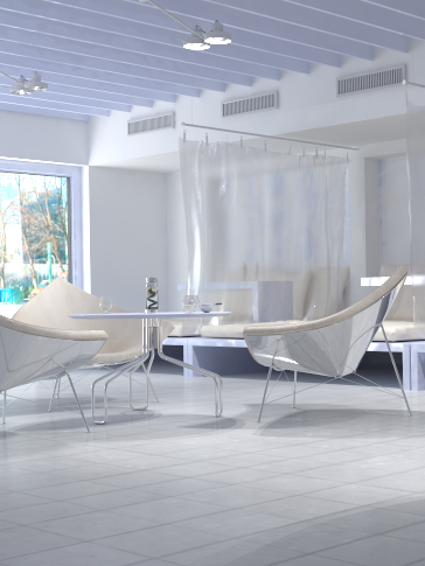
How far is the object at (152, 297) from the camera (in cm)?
538.3
